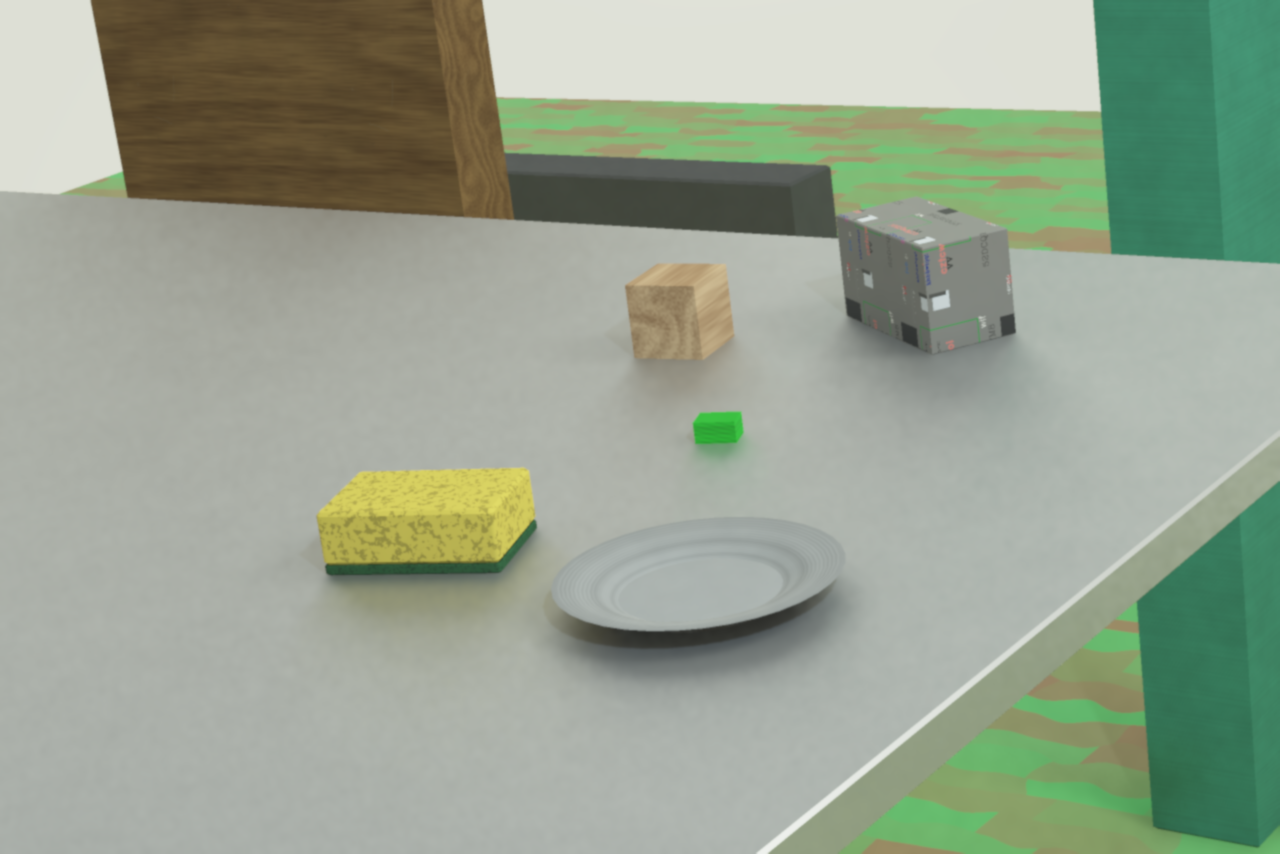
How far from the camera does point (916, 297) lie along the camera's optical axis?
1.799 m

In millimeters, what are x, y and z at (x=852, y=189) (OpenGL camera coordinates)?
(476, 532, -6139)

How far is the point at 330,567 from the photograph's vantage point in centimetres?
154.7

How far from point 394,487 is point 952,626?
36.0 centimetres

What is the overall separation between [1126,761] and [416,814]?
2.175 m

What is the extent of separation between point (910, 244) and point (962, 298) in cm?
5.0

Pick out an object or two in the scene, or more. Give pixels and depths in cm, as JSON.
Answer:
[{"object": "box", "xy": [926, 274], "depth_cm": 178.0}, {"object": "cube", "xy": [679, 311], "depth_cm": 184.6}]

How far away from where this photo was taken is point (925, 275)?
5.840 ft

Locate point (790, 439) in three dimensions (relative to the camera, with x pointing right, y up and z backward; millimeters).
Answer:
(92, -8, -1673)

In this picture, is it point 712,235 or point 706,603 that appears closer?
point 706,603

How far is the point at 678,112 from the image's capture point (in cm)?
715.3

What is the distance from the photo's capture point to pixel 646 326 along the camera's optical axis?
186.2 centimetres

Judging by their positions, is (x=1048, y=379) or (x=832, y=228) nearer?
(x=1048, y=379)

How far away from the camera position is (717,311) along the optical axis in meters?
1.869

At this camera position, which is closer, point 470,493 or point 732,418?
point 470,493

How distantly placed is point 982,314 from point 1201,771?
1397 mm

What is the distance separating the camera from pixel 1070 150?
622.9cm

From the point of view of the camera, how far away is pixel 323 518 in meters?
1.537
